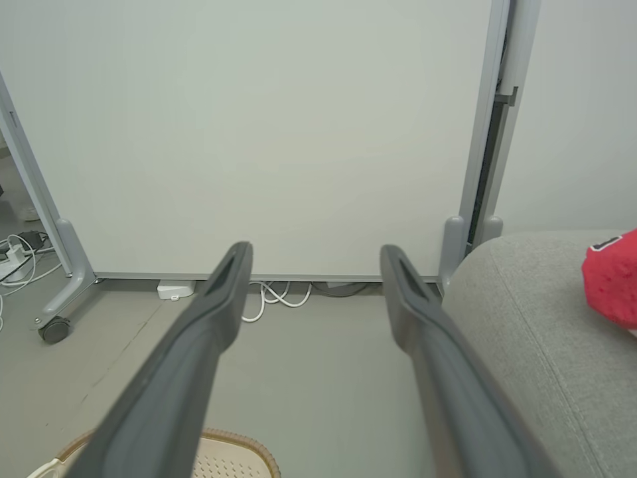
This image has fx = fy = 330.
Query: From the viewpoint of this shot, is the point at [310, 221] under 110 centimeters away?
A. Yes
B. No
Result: A
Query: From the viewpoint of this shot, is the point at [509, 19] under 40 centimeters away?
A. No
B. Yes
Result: A
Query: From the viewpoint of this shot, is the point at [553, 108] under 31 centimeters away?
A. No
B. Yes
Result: A
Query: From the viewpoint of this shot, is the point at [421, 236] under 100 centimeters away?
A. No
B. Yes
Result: B
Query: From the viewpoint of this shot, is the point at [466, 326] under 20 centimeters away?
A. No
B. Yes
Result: A
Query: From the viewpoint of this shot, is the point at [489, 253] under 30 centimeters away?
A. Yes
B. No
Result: B
